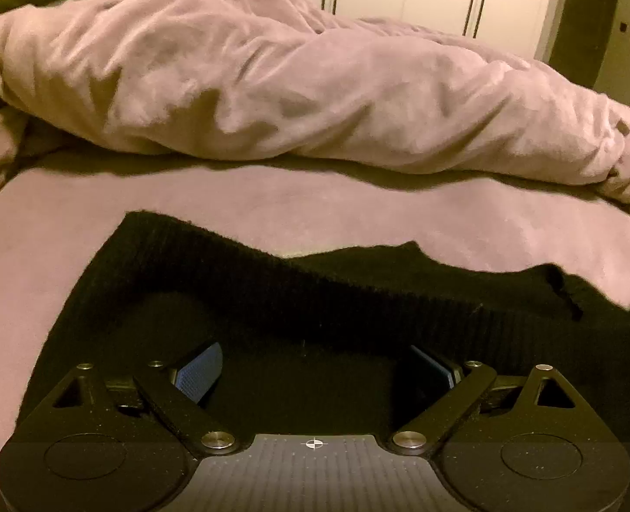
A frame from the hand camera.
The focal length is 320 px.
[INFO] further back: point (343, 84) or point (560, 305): Point (343, 84)
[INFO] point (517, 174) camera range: 33.8 cm
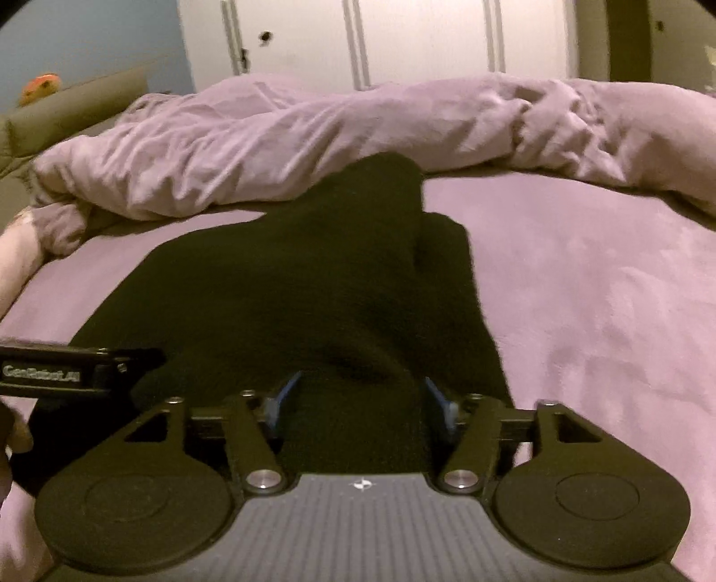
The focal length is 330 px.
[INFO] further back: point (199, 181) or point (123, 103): Point (123, 103)
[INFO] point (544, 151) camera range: 40.4 cm
